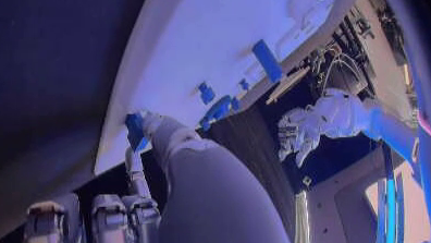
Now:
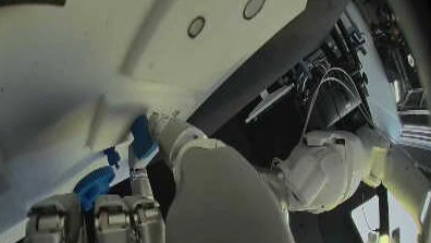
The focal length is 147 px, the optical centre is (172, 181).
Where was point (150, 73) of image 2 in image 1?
[280, 49]
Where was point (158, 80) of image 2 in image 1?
[279, 52]
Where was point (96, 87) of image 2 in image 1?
[270, 47]
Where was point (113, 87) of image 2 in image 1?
[271, 49]
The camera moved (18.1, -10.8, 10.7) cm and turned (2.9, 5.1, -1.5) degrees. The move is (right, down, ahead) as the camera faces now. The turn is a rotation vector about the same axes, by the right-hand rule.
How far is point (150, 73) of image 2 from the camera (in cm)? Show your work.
Match in image 1: (280, 49)
Lens distortion: too large to triangulate
Depth ≈ 8.2 cm
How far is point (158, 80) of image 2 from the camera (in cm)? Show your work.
Match in image 1: (279, 52)
Lens distortion: too large to triangulate
Depth ≈ 9.3 cm
